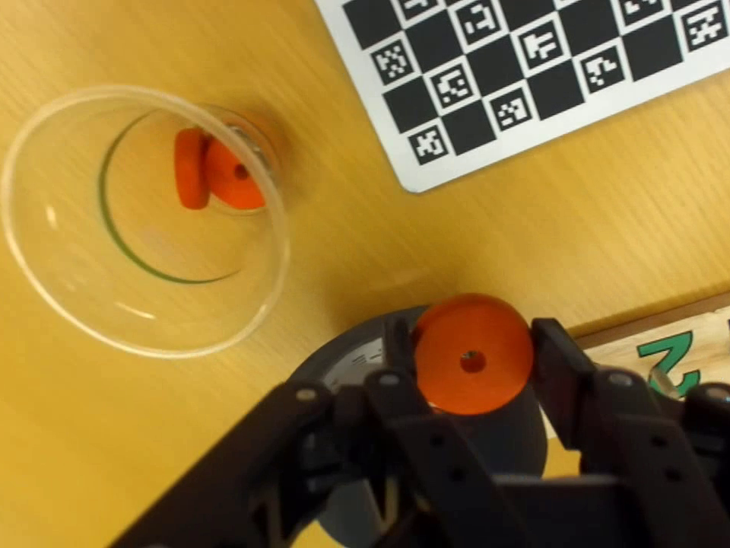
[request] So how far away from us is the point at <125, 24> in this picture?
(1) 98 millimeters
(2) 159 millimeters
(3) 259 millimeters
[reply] 3
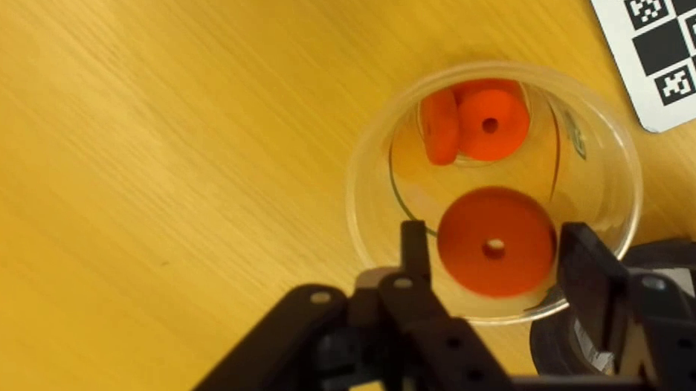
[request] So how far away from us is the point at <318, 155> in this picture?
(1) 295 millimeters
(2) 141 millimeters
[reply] 1
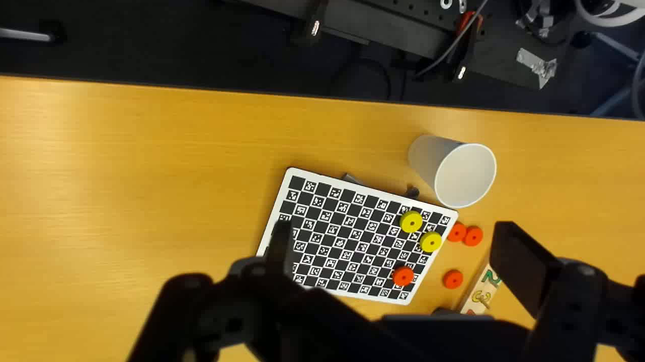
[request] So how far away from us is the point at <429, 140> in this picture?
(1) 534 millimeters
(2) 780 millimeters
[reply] 1
